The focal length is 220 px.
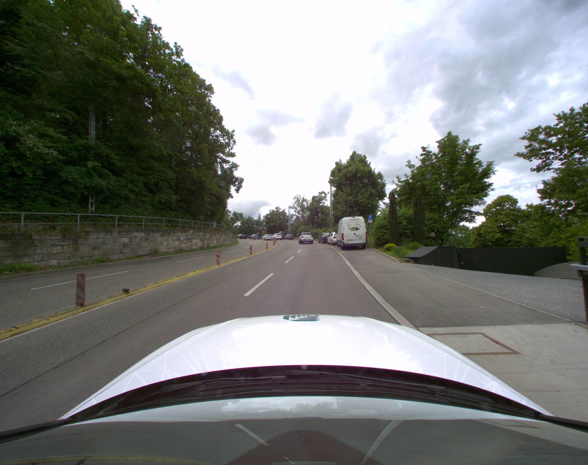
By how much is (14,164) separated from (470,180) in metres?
25.3

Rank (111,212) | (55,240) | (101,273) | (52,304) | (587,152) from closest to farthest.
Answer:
1. (52,304)
2. (101,273)
3. (55,240)
4. (111,212)
5. (587,152)

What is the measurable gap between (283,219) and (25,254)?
185 ft

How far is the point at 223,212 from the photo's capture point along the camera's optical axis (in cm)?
3238

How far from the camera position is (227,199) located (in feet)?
107

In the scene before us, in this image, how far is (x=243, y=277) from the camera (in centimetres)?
750

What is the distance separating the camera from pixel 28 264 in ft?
28.7

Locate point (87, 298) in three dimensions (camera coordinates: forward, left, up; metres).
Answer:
(4.56, 4.37, -1.38)

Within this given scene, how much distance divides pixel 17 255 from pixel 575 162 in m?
34.4

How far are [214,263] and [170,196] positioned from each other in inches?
420

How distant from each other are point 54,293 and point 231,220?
155ft

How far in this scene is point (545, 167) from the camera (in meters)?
18.5

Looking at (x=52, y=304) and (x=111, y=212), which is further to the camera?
(x=111, y=212)

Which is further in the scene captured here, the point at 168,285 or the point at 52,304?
the point at 168,285

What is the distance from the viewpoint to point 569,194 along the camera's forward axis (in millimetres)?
15828

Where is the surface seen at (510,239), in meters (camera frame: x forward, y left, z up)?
(28.89, -27.83, -1.06)

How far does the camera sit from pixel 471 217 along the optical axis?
1533 cm

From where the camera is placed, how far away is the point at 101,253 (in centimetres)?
1172

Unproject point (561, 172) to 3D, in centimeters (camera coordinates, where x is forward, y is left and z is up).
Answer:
(1622, -1944, 428)

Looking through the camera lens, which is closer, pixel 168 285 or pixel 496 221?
pixel 168 285

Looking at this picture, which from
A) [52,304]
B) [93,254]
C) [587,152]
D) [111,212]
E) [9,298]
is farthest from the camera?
[587,152]

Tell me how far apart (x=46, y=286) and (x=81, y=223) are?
795cm

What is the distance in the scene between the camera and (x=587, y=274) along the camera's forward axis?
328 cm
